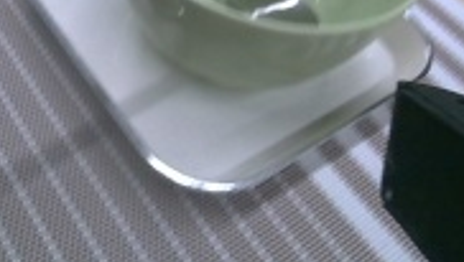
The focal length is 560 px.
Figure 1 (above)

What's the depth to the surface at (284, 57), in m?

0.191 m

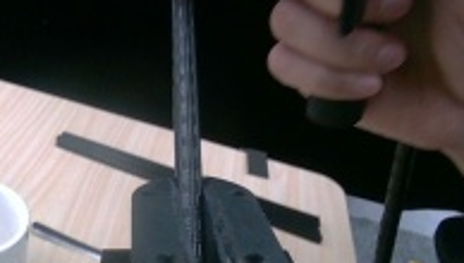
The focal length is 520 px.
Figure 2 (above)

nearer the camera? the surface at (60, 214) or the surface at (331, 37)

the surface at (331, 37)

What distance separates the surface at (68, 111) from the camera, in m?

0.498 m

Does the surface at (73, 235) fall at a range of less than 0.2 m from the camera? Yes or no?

no

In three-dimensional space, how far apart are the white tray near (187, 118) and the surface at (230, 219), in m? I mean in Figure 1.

0.046 m

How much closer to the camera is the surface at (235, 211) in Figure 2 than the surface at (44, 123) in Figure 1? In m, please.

0.119 m

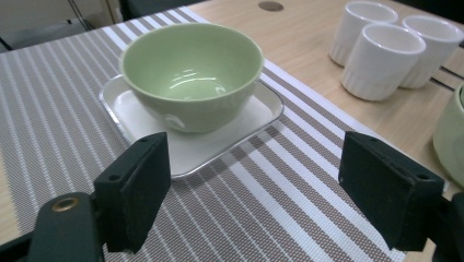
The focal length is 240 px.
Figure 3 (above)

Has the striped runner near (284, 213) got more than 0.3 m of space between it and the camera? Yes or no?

no

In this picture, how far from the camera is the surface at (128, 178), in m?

0.068 m

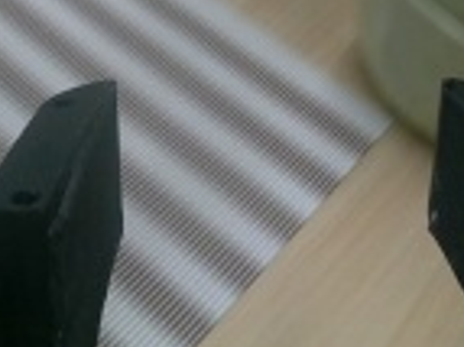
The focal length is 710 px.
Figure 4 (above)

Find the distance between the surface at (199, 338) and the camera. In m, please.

0.197 m

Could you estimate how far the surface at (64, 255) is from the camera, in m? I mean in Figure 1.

0.187 m

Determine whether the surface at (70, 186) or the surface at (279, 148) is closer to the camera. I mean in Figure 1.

the surface at (70, 186)

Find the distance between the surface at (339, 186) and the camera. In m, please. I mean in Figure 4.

0.237 m

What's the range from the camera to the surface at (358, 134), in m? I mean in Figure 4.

0.252 m

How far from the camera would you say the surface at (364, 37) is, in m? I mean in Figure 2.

0.205 m

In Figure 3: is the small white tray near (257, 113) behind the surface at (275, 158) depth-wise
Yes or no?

yes

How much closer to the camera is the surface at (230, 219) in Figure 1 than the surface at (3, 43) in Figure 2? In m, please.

0.893 m

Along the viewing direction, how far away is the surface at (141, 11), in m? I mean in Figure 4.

0.267 m

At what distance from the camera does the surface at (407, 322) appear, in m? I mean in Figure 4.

0.213 m

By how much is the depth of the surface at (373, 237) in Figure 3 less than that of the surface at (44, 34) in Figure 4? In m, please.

0.070 m

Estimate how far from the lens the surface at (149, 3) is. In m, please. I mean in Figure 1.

0.191 m

